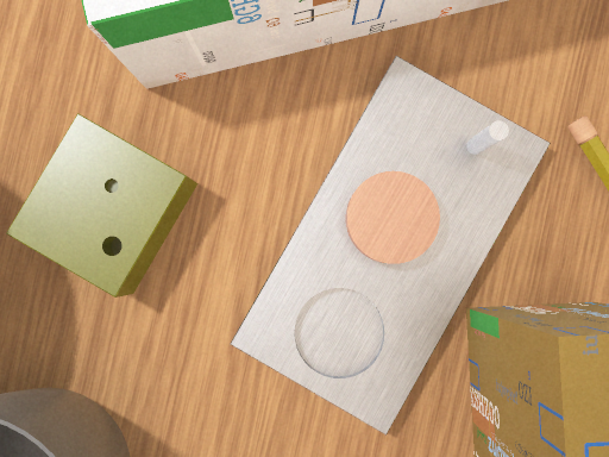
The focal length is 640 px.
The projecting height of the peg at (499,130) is 3.6 centimeters.
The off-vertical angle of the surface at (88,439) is 6°.
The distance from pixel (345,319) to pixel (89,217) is 12.4 centimeters.
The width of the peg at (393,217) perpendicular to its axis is 4.1 centimeters.
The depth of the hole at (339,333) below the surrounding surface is 0.6 centimeters.
